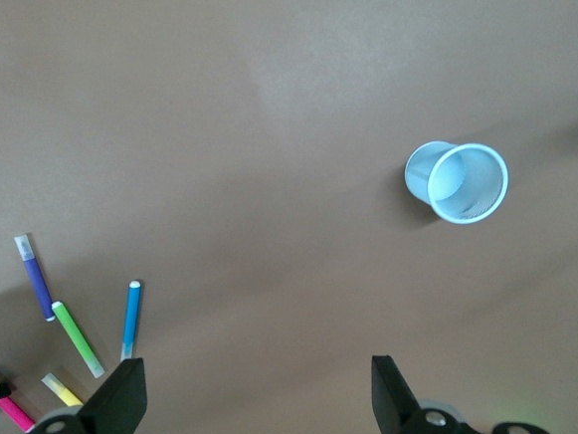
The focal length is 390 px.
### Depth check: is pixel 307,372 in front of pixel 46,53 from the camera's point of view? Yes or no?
no

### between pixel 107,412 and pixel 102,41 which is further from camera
pixel 102,41

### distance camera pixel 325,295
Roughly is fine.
56 centimetres

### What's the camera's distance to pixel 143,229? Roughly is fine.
54 centimetres

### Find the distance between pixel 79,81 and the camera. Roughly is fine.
49 centimetres

